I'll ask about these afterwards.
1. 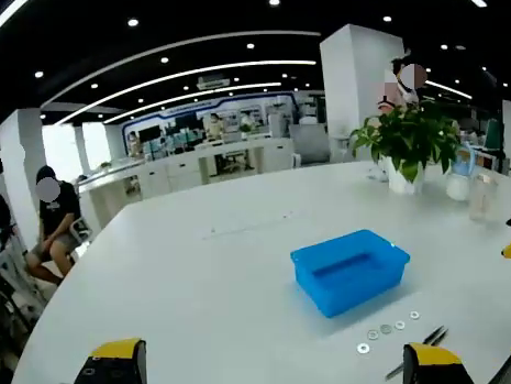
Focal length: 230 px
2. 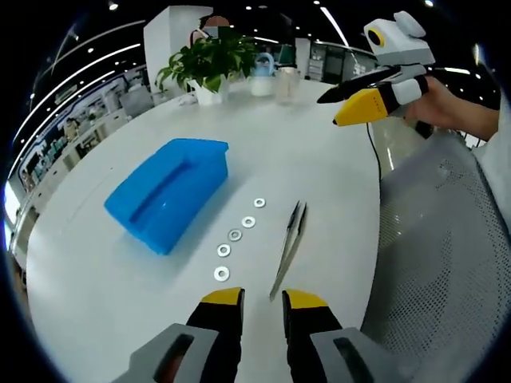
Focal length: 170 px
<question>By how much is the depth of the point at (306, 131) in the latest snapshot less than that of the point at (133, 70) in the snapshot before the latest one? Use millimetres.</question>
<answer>3056 millimetres</answer>
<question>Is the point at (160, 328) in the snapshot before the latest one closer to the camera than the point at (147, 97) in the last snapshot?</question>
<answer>yes</answer>
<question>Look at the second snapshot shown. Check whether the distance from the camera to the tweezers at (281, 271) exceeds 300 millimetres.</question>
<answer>no</answer>
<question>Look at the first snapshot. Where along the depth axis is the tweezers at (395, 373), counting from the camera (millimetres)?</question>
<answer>169 millimetres</answer>
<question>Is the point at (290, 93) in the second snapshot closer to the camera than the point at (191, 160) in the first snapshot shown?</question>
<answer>yes</answer>
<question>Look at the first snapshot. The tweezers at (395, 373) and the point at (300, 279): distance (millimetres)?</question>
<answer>208 millimetres</answer>
